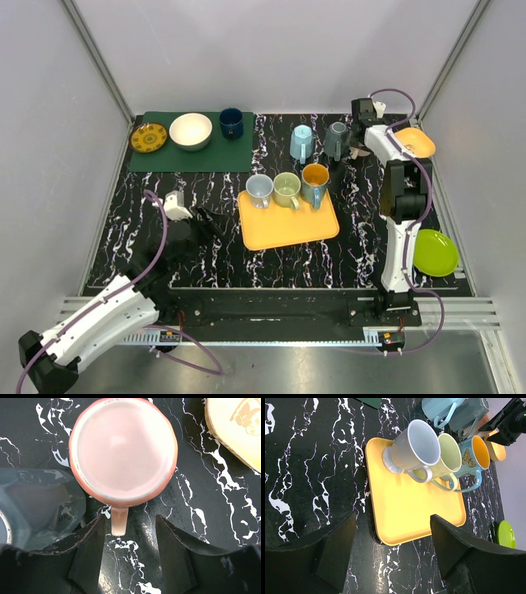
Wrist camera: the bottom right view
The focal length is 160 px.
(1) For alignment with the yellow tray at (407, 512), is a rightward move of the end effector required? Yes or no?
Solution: yes
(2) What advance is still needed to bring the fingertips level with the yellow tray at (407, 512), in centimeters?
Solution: 12.2 centimeters
